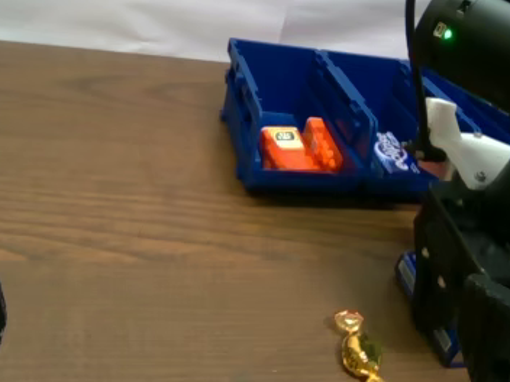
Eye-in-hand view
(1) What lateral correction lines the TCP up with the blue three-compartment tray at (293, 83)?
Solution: From here, 5.2 centimeters to the right.
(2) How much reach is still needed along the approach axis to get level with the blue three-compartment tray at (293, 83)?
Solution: 41.5 centimeters ahead.
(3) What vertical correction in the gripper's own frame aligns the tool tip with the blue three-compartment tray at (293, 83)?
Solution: Move 11.2 centimeters down.
